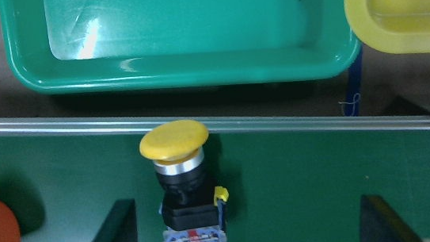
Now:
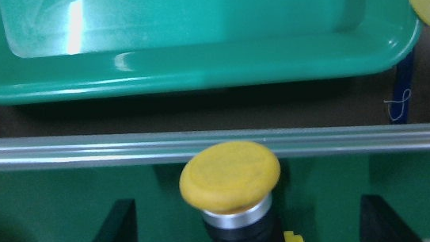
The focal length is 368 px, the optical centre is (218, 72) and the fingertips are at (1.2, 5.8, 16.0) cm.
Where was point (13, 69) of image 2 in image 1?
[53, 67]
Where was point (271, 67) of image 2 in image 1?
[247, 71]
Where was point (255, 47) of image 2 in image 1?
[237, 56]
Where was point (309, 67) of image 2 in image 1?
[275, 72]
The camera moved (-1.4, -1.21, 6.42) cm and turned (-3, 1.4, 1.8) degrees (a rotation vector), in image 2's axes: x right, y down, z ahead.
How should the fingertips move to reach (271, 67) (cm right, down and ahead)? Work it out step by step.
In image 1: (247, 71)
Lens distortion: small
With the camera's turn undone = (247, 71) rotated by (3, -1.4, -1.8) degrees = (238, 51)
Disparity in x = 238 - 271 = -33 px
Pixels from centre = 238 - 218 = 20 px
Depth = (focal length * move right - pixels from centre * move ahead) / disparity = (368 * (-1.4) - 20 * 6.42) / (-33) = (-515.2 - 128.4) / (-33) = -643.6 / (-33) = 19.5 cm
Right of the camera = (x - centre x) * depth / focal length = (271 - 218) * 19.5 / 368 = 2.8 cm
Down from the camera = (y - centre y) * depth / focal length = (67 - 72) * 19.5 / 368 = -0.3 cm
Offset = (right, down, depth) - fingertips = (2.8, -0.3, 19.5) - (1.2, 5.8, 16.0) = (1.6, -6.1, 3.5) cm
Is that point where the fingertips would close? no
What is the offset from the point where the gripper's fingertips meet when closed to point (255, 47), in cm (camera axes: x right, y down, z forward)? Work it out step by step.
In image 1: (237, 56)
Lens distortion: small
With the camera's turn undone = (237, 56) rotated by (3, -1.4, -1.8) degrees = (227, 36)
Disparity in x = 227 - 255 = -28 px
Pixels from centre = 227 - 218 = 9 px
Depth = (focal length * move right - pixels from centre * move ahead) / disparity = (368 * (-1.4) - 9 * 6.42) / (-28) = (-515.2 - 57.78) / (-28) = -572.98 / (-28) = 20.5 cm
Right of the camera = (x - centre x) * depth / focal length = (255 - 218) * 20.5 / 368 = 2.1 cm
Down from the camera = (y - centre y) * depth / focal length = (47 - 72) * 20.5 / 368 = -1.4 cm
Offset = (right, down, depth) - fingertips = (2.1, -1.4, 20.5) - (1.2, 5.8, 16.0) = (0.9, -7.2, 4.5) cm
Is that point where the fingertips would close? no
